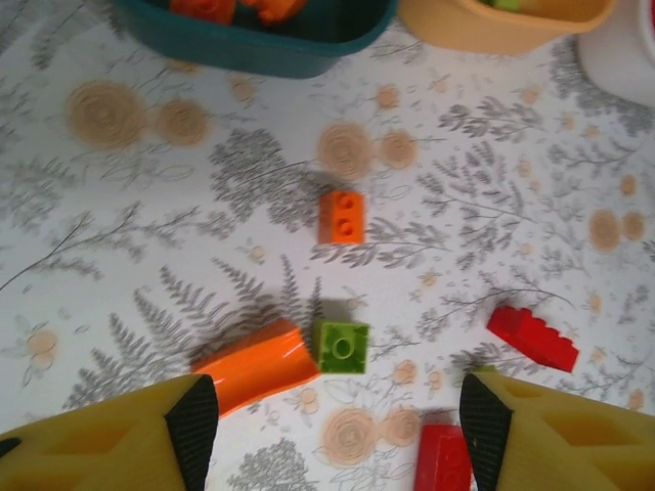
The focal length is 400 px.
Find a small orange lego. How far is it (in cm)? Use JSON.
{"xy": [341, 217], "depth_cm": 24.2}
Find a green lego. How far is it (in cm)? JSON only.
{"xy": [343, 345], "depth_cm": 25.0}
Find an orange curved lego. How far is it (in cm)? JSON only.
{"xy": [256, 365], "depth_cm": 22.7}
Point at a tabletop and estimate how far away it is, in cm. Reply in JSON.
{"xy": [123, 225], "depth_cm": 22.6}
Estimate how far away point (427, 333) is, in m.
0.293
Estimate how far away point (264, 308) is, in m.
0.253
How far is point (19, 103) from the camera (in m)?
0.211
